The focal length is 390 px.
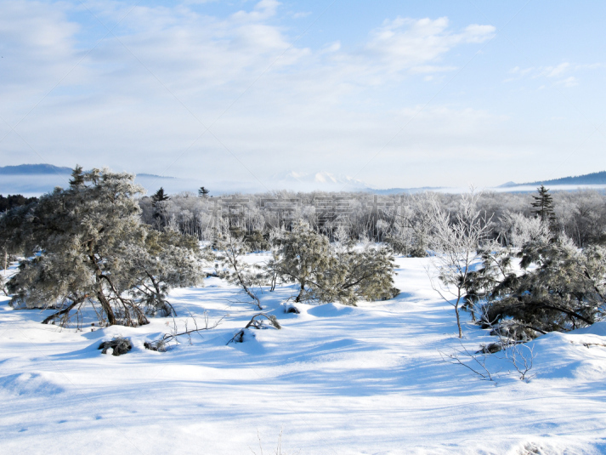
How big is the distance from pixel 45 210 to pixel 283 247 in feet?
29.3

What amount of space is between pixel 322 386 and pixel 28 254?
37.6 feet

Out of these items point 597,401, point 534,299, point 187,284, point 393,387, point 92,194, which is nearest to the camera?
point 597,401

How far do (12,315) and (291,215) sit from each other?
62.8m

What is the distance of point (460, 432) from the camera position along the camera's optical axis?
4.10 m

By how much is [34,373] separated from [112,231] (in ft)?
25.5

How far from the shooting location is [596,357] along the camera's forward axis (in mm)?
6459

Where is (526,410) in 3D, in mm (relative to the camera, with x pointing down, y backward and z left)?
(2179, -4680, -2665)

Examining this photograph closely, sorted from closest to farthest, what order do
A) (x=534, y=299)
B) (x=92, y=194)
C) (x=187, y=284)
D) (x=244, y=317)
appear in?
(x=534, y=299)
(x=92, y=194)
(x=244, y=317)
(x=187, y=284)

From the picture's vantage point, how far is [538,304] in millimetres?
9754

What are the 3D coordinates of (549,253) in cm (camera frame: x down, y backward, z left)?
(64, -947, -595)

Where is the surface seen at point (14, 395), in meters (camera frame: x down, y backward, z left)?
(2.26, -5.35, 3.87)

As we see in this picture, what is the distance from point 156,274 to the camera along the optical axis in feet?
55.9

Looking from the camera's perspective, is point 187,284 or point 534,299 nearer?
point 534,299

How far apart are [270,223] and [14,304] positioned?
56.4 metres

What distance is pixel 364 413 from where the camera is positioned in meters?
4.90

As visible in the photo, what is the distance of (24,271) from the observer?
41.5ft

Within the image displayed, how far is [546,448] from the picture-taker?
11.7 feet

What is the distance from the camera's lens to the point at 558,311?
1001 cm

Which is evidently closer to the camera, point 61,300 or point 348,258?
point 61,300

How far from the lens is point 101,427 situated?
161 inches

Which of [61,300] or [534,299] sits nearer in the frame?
[534,299]

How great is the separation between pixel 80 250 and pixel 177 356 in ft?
21.7
